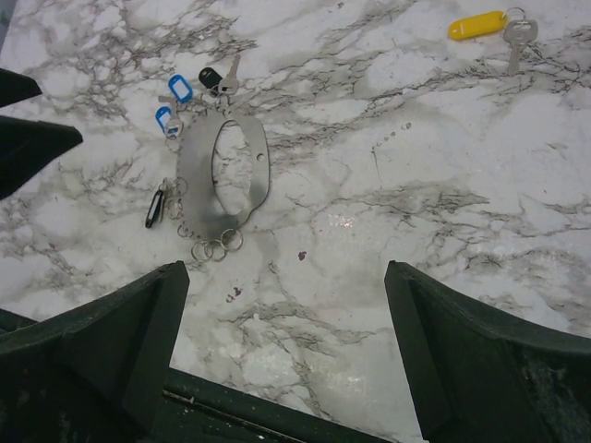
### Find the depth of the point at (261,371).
The point at (261,371) sits about 34.6 centimetres away.

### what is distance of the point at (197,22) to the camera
47.1 centimetres or so.

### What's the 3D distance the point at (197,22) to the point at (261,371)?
43.7 centimetres or so.

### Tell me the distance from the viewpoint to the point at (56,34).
It's about 59.2 centimetres away.

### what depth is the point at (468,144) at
Close to 31.4 centimetres.

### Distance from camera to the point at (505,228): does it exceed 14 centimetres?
Yes

